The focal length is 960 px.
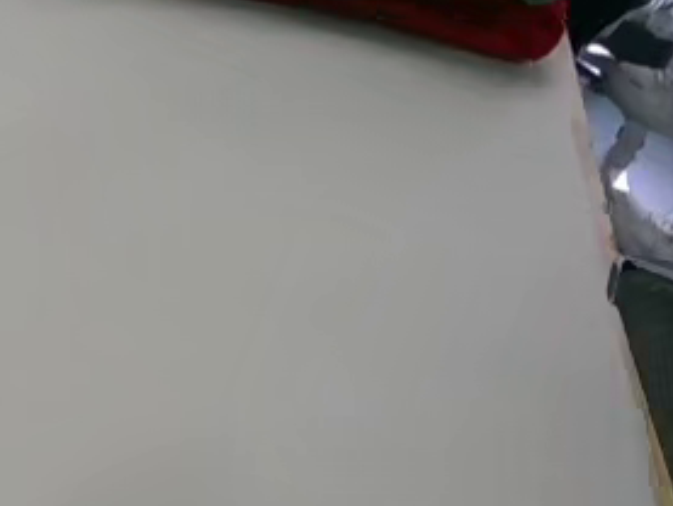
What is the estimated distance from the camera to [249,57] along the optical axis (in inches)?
12.99

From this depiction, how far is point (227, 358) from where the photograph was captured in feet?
0.664

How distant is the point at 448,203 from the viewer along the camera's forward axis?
11.63 inches

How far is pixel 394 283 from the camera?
9.79 inches

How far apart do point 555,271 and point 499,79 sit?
4.95 inches

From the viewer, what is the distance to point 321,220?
0.261 metres

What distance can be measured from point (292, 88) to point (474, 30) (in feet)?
0.349

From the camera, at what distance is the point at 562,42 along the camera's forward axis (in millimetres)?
434

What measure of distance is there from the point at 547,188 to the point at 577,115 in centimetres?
6.7

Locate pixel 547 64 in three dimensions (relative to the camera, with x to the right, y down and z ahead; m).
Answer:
(0.086, -0.079, 0.413)

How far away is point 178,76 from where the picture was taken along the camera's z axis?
302 millimetres

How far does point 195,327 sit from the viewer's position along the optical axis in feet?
0.680

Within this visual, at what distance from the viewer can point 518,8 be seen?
16.05 inches

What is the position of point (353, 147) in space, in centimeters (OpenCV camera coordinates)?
(0.4, -3.3, 30.2)

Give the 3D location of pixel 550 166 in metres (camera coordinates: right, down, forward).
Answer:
(0.071, -0.030, 0.340)
